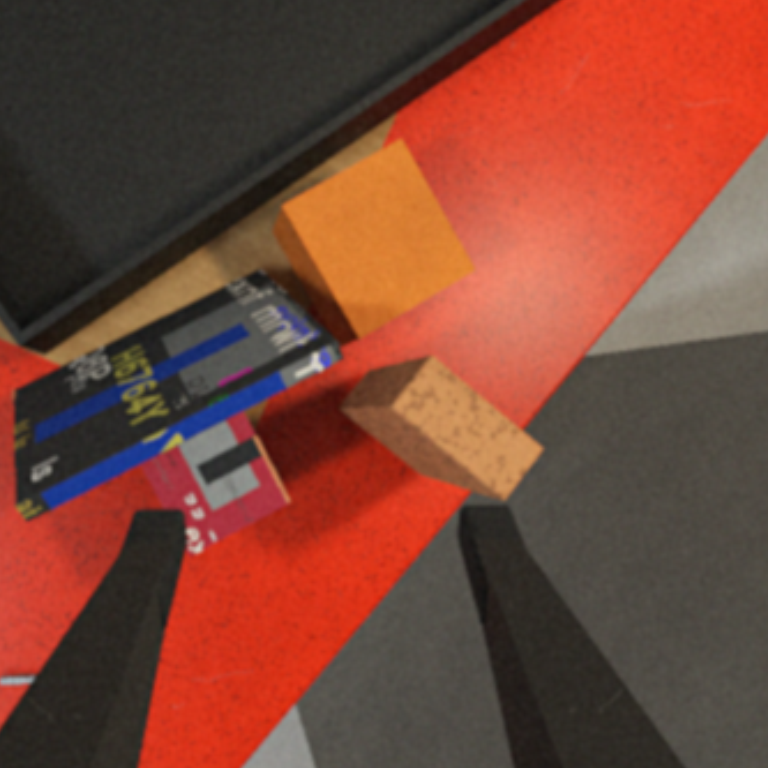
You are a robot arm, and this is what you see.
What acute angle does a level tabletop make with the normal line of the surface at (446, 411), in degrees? 90 degrees
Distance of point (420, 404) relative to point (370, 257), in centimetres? 8.4 centimeters
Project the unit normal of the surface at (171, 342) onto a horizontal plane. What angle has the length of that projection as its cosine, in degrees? 27 degrees
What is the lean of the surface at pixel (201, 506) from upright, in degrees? 90 degrees
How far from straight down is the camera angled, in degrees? 13 degrees
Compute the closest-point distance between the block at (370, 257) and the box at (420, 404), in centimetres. 1.6 centimeters
